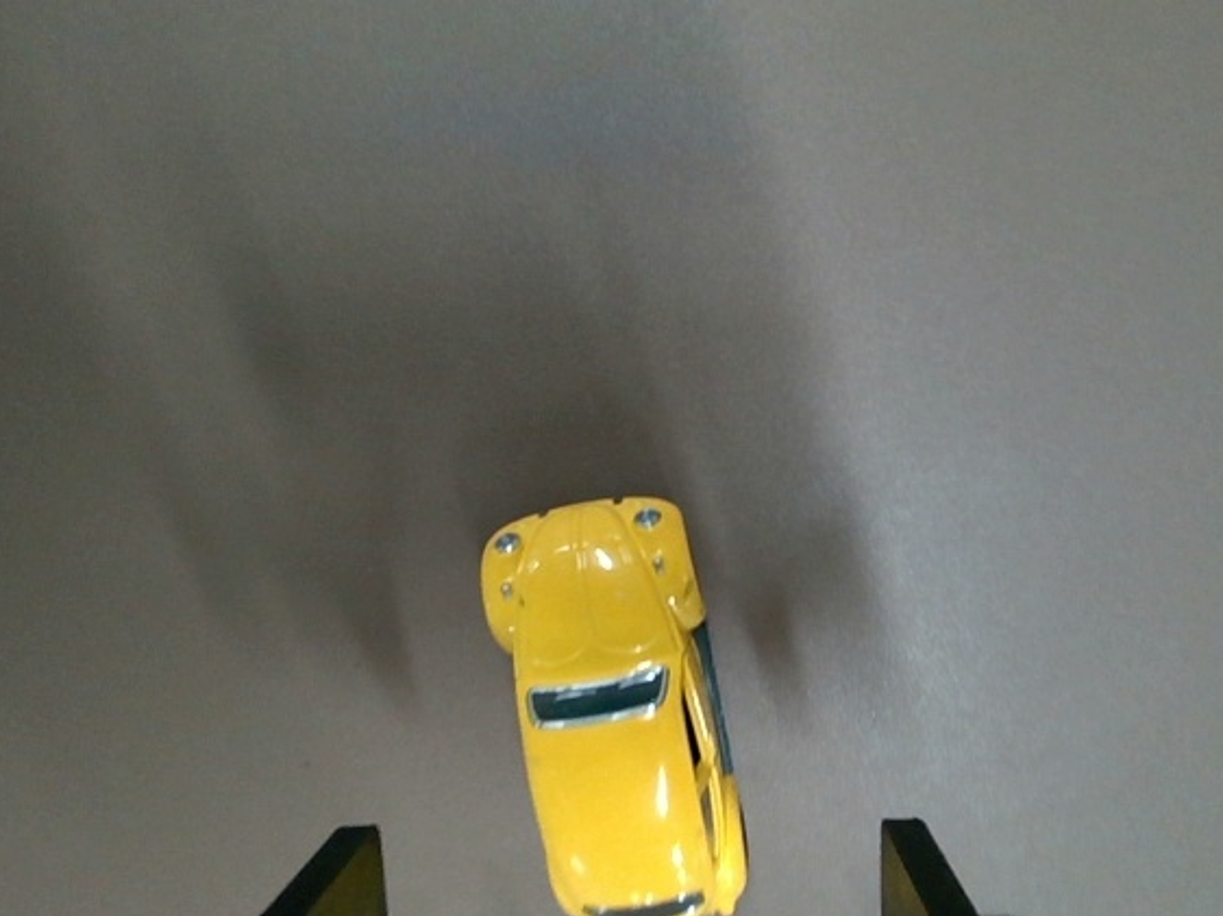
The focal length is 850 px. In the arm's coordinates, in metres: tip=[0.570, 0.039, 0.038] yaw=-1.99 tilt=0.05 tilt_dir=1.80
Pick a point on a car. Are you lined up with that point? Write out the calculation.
Car: at (612, 719)
Going straight down, the gripper lands at: (635, 828)
Offset right in the picture ≈ -0.003 m
Offset up in the picture ≈ 0.023 m
Picture right, in the arm's axes = (cos(yaw), sin(yaw)) = (cos(-1.99), sin(-1.99)) = (-0.407, -0.913)
Picture up, in the arm's axes = (-sin(yaw), cos(yaw)) = (0.913, -0.407)
Move = offset right * picture right + offset up * picture up = -0.003 * (-0.407, -0.913) + 0.023 * (0.913, -0.407) = (0.022, -0.007) m
New position = tip + move = (0.570, 0.039) + (0.022, -0.007) = (0.592, 0.032) m
Distance to move = sqrt(0.022^2 + (-0.007)^2) = 0.023 m
Lined up (within 0.02 m)? 0.023 >= 0.02, so no
